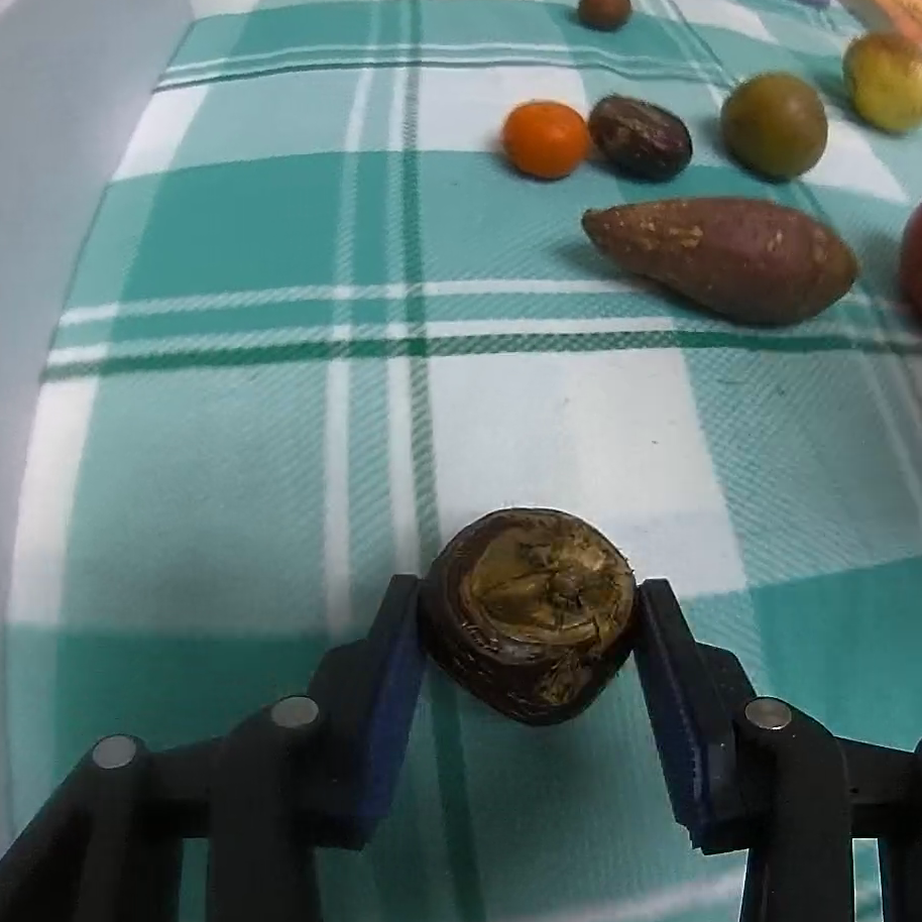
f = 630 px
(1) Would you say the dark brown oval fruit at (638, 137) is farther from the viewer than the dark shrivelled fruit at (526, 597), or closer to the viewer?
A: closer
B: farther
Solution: B: farther
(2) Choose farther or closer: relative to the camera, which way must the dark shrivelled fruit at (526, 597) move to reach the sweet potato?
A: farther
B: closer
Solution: A: farther
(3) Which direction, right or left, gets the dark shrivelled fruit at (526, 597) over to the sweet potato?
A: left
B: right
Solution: B: right
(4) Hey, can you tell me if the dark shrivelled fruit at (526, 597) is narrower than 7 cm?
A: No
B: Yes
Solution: B: Yes
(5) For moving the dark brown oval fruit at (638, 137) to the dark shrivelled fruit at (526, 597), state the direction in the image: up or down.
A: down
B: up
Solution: A: down
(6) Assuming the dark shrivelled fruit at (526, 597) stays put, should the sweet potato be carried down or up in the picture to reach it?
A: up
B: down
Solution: B: down
